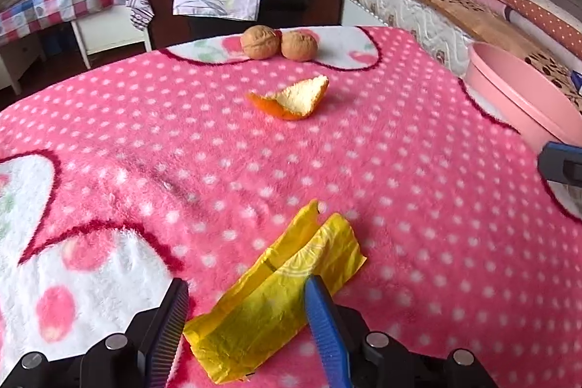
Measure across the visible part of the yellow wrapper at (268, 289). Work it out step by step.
Actual size ≈ 3.4 cm
Opposite edges: (249, 270), (304, 325)
Apparent size = √((304 − 249)² + (325 − 270)²) = 78 px
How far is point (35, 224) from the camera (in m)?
0.17
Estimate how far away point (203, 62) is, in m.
0.27
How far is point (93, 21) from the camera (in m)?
1.13
